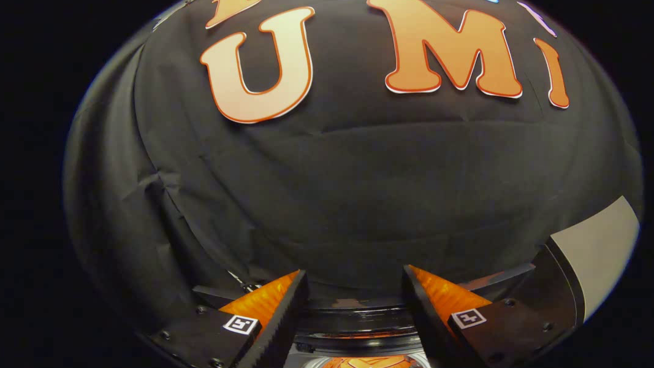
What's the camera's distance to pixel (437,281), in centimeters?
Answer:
10.1cm.
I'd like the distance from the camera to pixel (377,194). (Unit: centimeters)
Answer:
56.1cm.
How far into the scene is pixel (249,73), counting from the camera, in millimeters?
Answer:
448mm.
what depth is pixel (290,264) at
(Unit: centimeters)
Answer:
82.3cm.
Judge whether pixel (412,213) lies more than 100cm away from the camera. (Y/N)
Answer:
N.
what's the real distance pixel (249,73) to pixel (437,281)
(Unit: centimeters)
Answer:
62.2cm.
